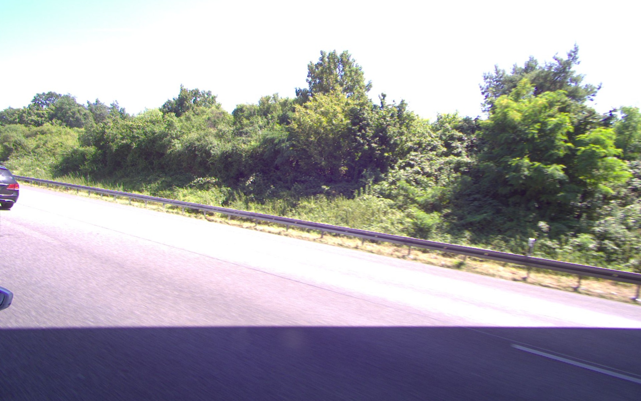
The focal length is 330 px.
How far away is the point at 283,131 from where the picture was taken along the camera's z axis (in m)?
22.7

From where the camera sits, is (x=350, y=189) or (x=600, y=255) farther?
(x=350, y=189)

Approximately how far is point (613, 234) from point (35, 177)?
159 ft

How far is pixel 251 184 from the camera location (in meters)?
21.8

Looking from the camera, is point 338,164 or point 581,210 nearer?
point 581,210

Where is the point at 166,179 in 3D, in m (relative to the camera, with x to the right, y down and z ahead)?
(-12.53, -2.32, 26.60)

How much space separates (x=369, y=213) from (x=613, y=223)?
10081 millimetres

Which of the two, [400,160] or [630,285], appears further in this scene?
[400,160]

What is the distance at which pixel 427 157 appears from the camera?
21057 millimetres

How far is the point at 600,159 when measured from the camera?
1501 cm

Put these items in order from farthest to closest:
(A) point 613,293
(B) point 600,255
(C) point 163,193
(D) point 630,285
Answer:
1. (C) point 163,193
2. (B) point 600,255
3. (D) point 630,285
4. (A) point 613,293

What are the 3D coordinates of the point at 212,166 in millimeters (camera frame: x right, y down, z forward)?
(-8986, -3386, 26992)

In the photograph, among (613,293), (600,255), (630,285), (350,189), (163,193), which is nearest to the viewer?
(613,293)

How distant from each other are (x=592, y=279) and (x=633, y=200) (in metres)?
6.58

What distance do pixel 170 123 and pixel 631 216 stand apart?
102 feet

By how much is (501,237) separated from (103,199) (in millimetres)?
25645

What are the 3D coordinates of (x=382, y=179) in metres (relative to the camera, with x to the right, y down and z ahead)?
(3.72, -1.77, 20.36)

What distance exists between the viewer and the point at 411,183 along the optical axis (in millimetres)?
19973

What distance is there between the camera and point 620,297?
31.2ft

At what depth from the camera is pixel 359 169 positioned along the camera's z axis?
22351 mm

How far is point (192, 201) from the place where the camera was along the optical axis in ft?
72.4

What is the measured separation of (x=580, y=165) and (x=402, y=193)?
8.12 meters

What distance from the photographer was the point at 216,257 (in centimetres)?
790
